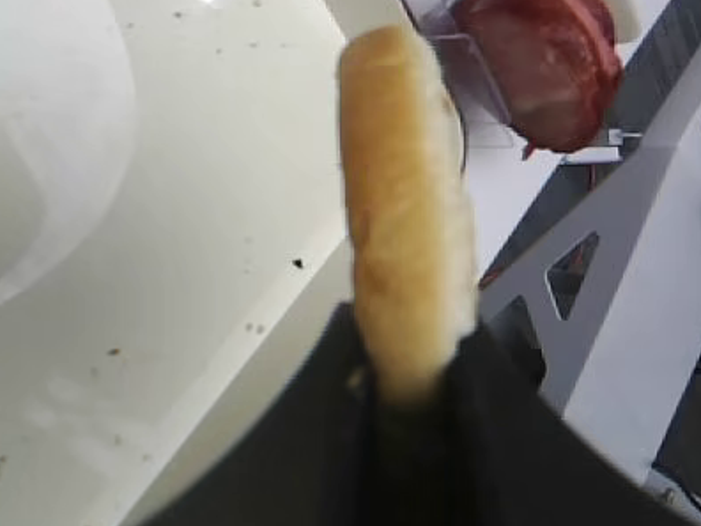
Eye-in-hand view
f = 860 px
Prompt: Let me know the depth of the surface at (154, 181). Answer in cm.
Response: 24.6 cm

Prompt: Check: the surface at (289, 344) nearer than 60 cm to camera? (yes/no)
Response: Yes

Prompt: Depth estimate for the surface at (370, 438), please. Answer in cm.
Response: 9.9 cm

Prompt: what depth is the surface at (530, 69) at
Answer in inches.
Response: 11.0 in

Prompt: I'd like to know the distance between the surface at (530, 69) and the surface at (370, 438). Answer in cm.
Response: 20.6 cm

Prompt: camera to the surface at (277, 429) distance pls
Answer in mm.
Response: 87 mm

